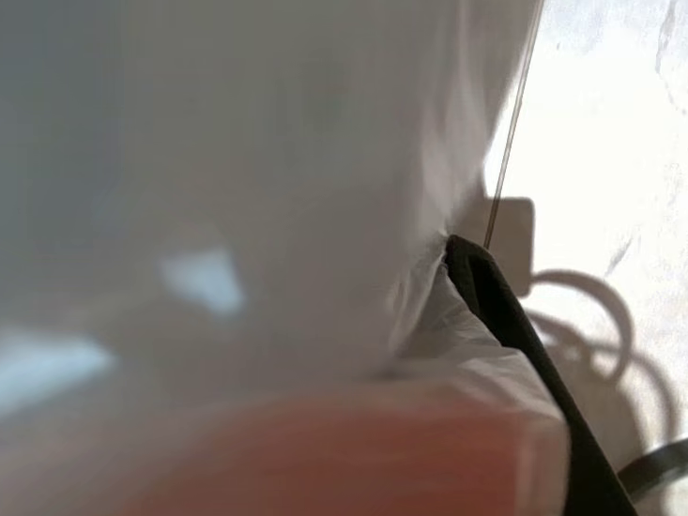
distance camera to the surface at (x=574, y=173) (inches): 12.3
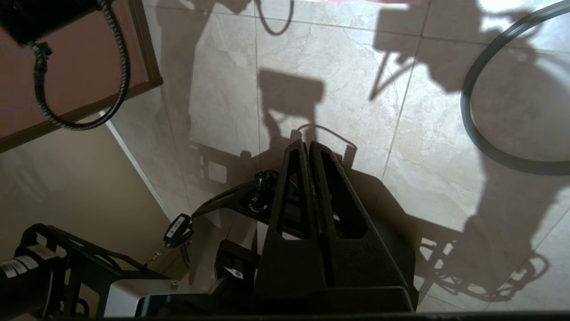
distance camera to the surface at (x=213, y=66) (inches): 26.3
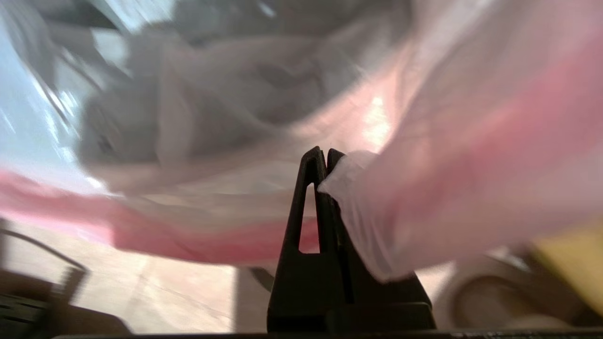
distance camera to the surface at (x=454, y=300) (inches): 22.3
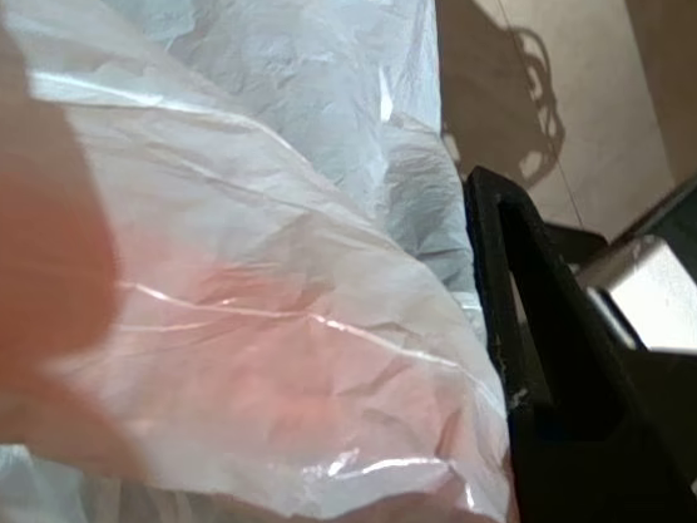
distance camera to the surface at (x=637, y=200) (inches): 42.5
